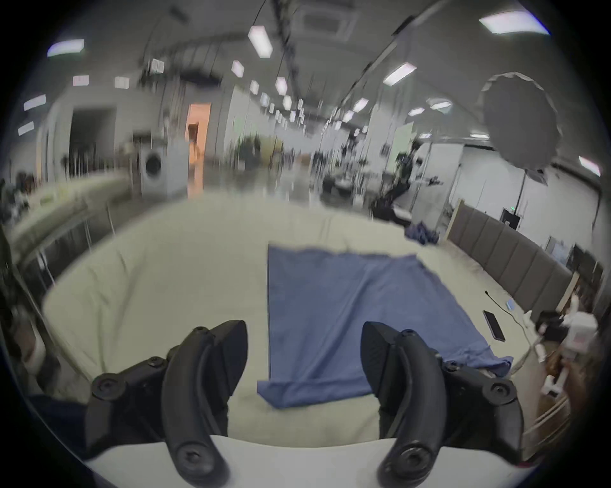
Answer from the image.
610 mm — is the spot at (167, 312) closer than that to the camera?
yes
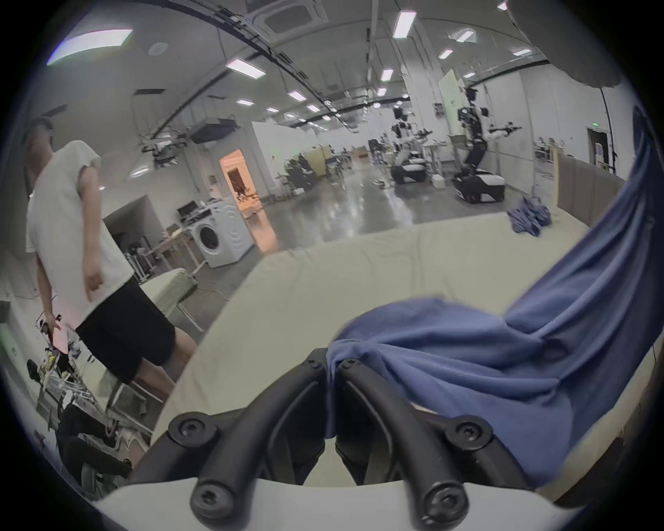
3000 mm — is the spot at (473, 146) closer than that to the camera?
yes
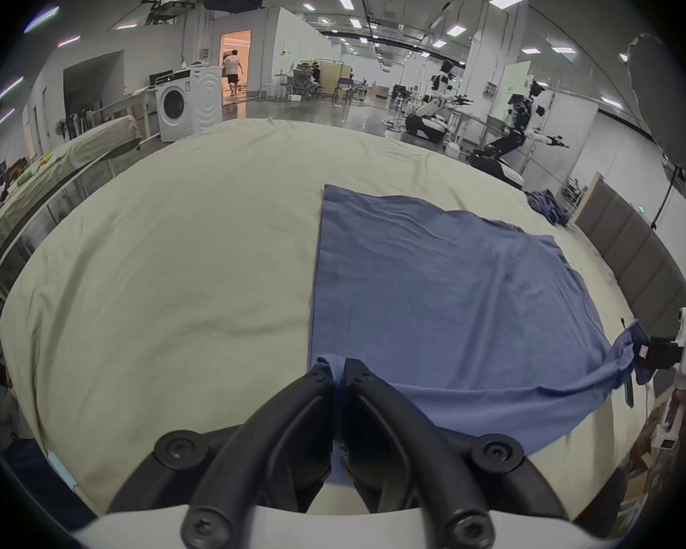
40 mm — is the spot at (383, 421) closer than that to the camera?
no
